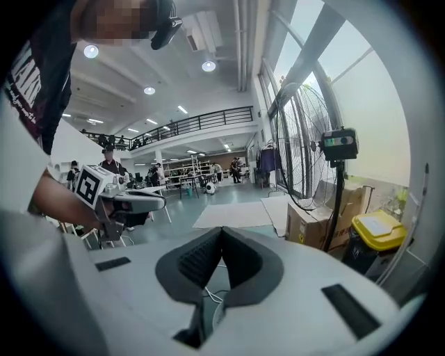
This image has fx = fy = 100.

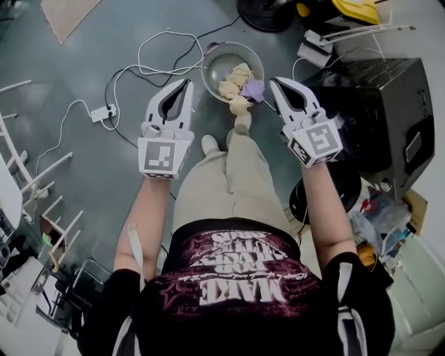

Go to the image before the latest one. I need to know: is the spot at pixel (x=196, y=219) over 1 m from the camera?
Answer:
Yes
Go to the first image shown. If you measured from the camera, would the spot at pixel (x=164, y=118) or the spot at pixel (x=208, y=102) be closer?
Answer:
The spot at pixel (x=208, y=102)
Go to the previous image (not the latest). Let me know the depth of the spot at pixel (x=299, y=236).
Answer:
0.76 m
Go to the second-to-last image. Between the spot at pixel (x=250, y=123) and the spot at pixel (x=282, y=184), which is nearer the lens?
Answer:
The spot at pixel (x=282, y=184)
